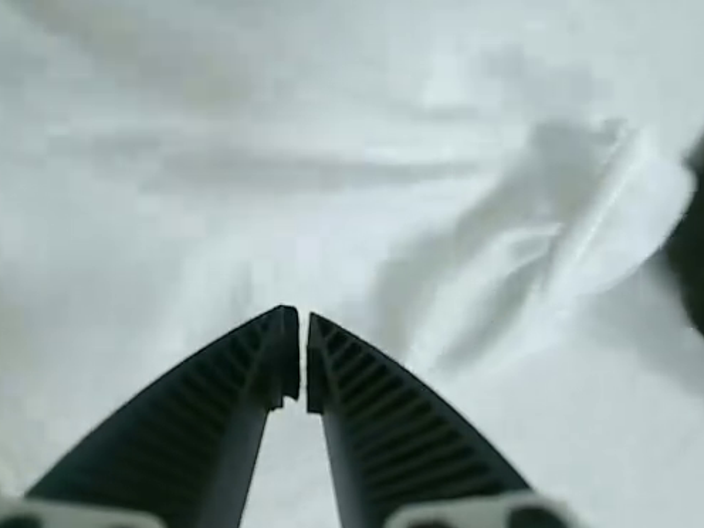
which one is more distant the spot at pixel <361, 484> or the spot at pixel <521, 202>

the spot at pixel <521, 202>

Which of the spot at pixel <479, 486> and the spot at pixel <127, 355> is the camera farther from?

the spot at pixel <127, 355>

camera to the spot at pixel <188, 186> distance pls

approximately 0.184 metres

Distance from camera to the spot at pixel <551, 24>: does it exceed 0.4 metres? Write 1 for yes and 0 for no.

0

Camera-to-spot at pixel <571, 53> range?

approximately 0.193 metres

